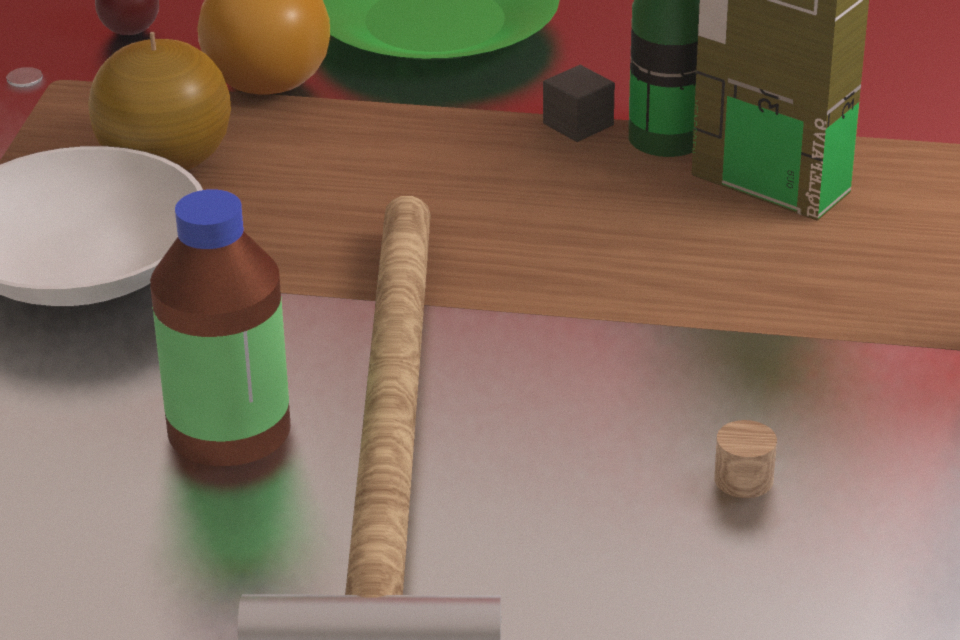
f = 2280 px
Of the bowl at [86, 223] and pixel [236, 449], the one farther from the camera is the bowl at [86, 223].
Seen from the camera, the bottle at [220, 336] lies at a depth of 1.03 meters.
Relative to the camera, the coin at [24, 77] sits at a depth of 1.39 meters.
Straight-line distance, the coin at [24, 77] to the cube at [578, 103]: 0.34 meters.
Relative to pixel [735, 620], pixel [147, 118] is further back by 0.26 meters.
